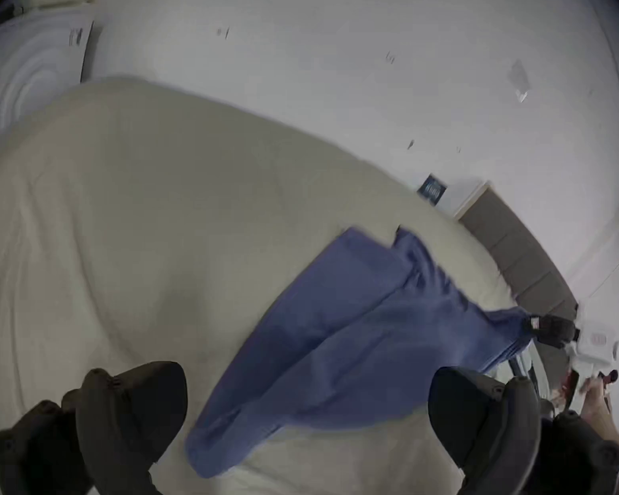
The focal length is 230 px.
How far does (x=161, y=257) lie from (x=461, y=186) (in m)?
1.502

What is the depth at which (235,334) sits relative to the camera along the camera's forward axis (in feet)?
0.638

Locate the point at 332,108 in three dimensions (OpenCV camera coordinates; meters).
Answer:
(0.095, -0.589, 0.840)

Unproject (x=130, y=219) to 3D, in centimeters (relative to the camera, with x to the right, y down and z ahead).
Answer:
(-20.7, -3.7, 20.9)

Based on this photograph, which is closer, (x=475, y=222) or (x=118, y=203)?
(x=118, y=203)

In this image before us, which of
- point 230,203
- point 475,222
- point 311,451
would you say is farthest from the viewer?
point 475,222

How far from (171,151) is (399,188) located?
0.846 metres

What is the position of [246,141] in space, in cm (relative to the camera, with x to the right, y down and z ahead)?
(-15.1, -25.6, 49.4)

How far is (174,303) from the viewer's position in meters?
0.182

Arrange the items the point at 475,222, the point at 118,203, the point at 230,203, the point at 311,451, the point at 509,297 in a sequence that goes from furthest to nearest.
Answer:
1. the point at 475,222
2. the point at 509,297
3. the point at 230,203
4. the point at 118,203
5. the point at 311,451

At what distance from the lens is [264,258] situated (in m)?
0.274

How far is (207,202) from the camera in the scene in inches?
11.41

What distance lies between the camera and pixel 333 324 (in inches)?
9.09

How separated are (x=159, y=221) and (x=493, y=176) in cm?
167.6

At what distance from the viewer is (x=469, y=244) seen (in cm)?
95.1

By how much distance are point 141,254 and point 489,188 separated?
158.7 centimetres

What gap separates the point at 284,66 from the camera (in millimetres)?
700

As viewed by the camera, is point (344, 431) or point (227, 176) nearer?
point (344, 431)

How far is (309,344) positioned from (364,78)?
3.253ft

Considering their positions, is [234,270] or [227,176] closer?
[234,270]

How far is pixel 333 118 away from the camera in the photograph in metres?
0.871

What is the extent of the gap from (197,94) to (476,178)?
153.2 centimetres

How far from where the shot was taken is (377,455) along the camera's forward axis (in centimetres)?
16.3
